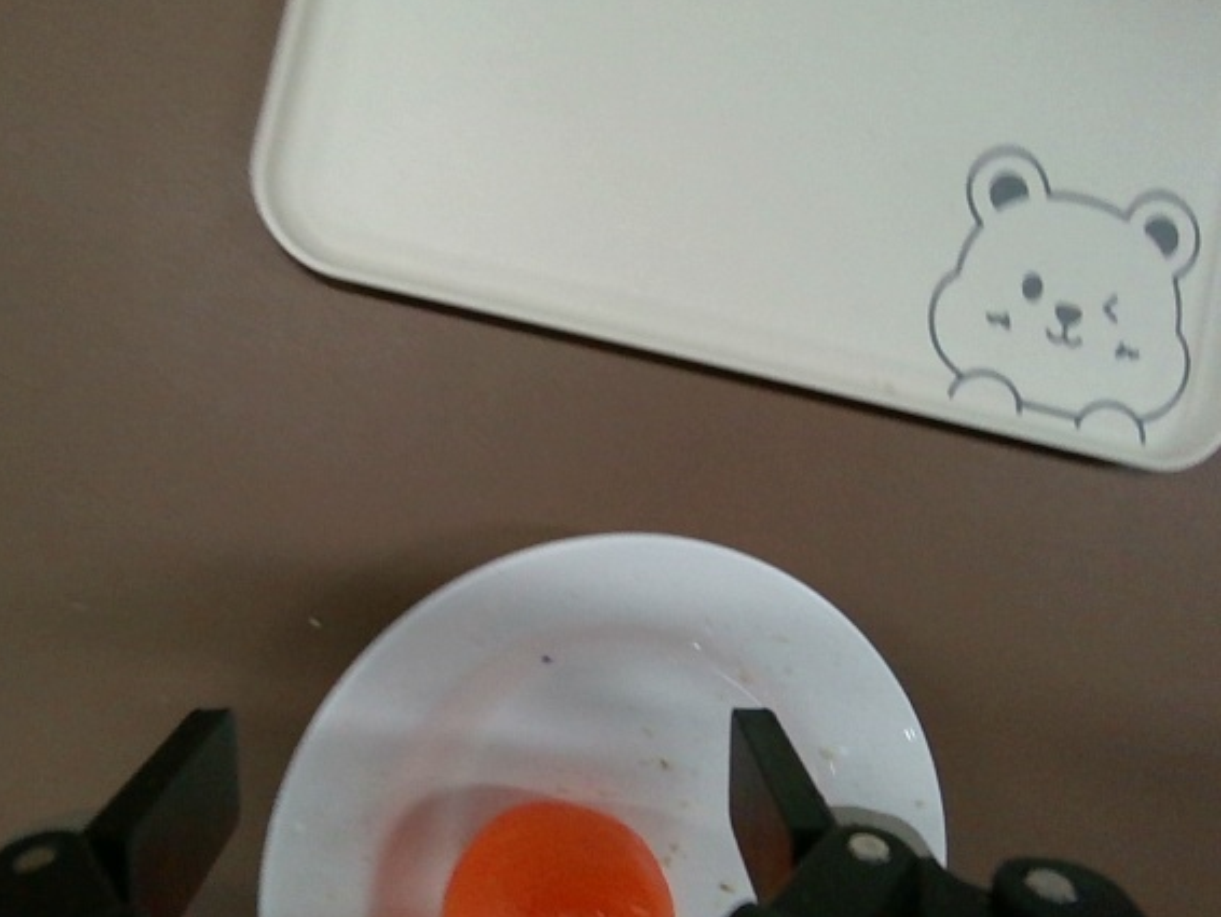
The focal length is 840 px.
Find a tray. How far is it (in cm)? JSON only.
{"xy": [872, 143], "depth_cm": 30.8}
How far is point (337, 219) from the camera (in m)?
0.28
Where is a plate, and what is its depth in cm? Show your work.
Position in the image: (581, 669)
Edge pixels: (310, 728), (918, 724)
Apparent size = sqrt((918 - 310)^2 + (728 - 724)^2) = 608 px
True size: about 19.5 cm
Distance from the camera = focal length * true size / apparent size = 840 * 19.5 / 608 = 26.9 cm
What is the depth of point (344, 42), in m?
0.29
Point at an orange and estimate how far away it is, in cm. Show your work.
Position in the image: (503, 877)
Edge pixels: (460, 859), (654, 859)
Apparent size = 654 - 460 = 194 px
True size: about 6.4 cm
Distance from the camera = focal length * true size / apparent size = 840 * 6.4 / 194 = 27.7 cm
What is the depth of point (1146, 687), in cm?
33.1
